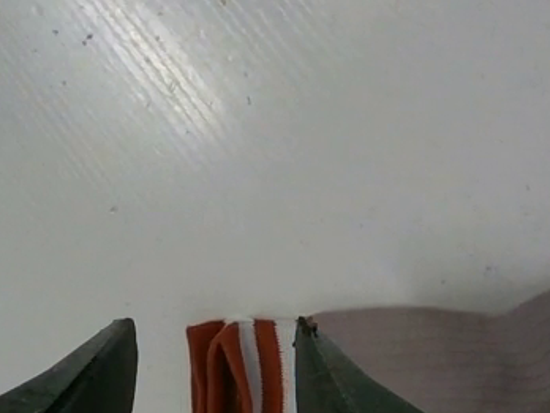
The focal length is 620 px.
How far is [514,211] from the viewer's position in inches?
9.44

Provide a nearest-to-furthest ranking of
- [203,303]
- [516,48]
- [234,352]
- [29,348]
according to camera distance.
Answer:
[516,48]
[234,352]
[203,303]
[29,348]

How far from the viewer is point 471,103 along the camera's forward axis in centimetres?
23.8

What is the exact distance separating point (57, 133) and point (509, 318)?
8.21 inches

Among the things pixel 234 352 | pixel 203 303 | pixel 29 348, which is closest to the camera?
pixel 234 352

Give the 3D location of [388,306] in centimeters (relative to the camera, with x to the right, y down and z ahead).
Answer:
(4.6, 4.1, 25.7)

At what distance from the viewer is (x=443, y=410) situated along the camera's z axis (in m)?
0.25

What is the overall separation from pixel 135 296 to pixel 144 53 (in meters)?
0.11

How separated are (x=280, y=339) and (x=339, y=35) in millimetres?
126

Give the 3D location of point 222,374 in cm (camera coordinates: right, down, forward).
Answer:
(-2.3, 7.2, 26.3)

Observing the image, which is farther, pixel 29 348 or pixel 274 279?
pixel 29 348

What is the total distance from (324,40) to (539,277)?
0.402 ft

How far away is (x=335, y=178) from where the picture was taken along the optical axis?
254mm

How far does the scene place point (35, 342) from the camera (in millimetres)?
304

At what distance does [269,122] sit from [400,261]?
77 millimetres

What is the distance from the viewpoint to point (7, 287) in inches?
11.92

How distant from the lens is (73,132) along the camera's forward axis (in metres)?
0.28

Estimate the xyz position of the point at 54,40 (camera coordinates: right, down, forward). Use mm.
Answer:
(-98, -73, 275)

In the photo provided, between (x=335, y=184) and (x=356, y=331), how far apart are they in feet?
0.20

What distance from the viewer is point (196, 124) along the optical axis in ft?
0.87

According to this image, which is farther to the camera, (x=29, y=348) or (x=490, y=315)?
(x=29, y=348)

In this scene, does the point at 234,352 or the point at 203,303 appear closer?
the point at 234,352

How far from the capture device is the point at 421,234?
24.9cm
